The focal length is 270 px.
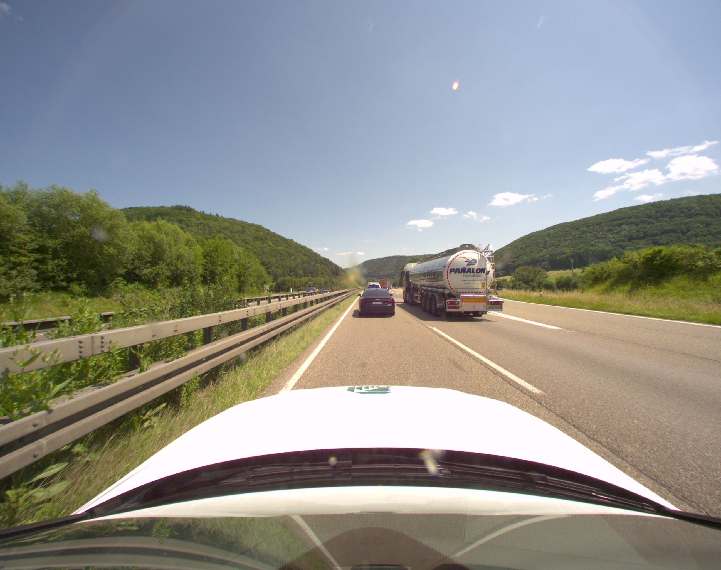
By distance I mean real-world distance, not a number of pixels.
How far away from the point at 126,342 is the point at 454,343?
654 centimetres

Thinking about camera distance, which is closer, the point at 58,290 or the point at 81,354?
the point at 81,354

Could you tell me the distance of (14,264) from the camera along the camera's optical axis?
19660 mm

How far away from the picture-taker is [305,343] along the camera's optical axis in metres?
6.98

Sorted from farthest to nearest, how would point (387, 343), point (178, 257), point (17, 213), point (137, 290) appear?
point (178, 257) → point (137, 290) → point (17, 213) → point (387, 343)

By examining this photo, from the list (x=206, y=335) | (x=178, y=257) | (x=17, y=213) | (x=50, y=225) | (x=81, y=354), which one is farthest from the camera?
(x=178, y=257)

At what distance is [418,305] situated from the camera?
20.7m

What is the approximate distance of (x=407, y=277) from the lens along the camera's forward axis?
24001 millimetres

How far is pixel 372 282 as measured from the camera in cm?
2937

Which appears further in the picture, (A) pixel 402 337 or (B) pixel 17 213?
(B) pixel 17 213

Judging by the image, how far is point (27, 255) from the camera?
20188mm

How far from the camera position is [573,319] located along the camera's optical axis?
11656 mm

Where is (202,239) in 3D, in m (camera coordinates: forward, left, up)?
(49.43, 29.93, 7.88)

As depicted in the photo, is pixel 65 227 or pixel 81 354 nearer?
pixel 81 354

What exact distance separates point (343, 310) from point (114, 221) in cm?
2531

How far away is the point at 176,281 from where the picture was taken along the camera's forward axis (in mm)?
38480

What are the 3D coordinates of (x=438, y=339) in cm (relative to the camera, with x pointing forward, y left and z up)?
(750, -202, -154)

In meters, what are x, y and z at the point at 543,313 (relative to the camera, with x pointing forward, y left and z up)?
(14.21, -9.38, -1.57)

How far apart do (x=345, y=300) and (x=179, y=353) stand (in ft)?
65.1

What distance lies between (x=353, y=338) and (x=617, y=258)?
40.4 meters

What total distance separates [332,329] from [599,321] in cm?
1079

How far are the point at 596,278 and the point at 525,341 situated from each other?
38.9 meters

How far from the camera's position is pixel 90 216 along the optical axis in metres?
23.7
